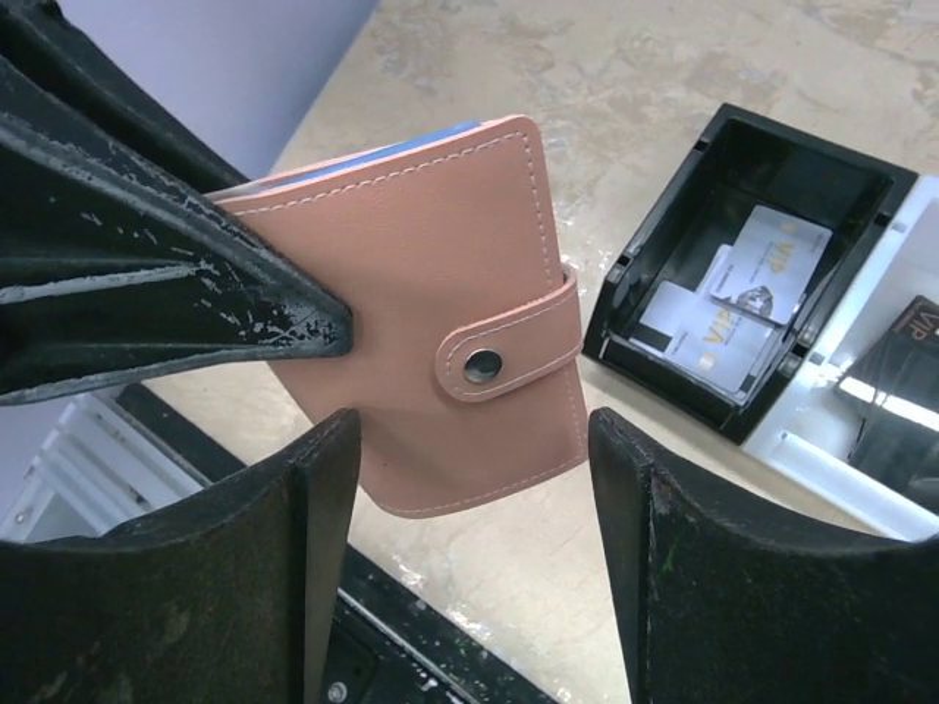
> my fingertips and the black divided tray at x=748, y=160, less than 7 in apart?
no
> Along the gripper's forward direction, how far do the fingertips have left to the wallet at x=432, y=235? A rough figure will do.
about 1 in
> So if I just push forward from here, do I pass within 0.86 in of the wallet at x=432, y=235?
no
